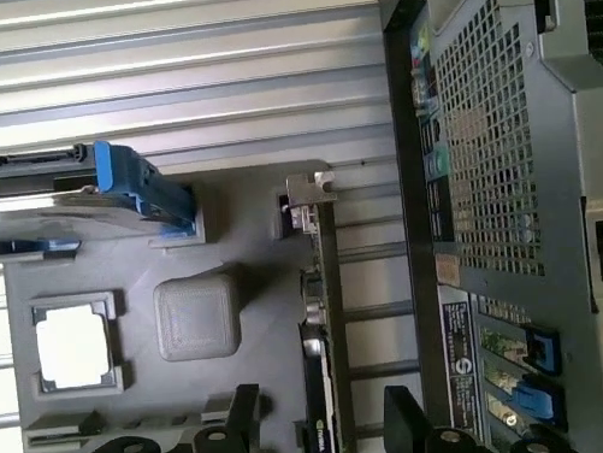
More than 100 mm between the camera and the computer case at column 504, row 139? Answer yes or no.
Yes
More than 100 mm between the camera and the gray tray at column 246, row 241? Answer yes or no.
Yes
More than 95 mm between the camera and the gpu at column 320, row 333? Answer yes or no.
Yes
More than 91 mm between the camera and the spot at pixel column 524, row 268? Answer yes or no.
Yes
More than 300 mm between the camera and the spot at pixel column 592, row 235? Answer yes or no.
No
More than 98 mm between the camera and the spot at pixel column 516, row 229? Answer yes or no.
Yes
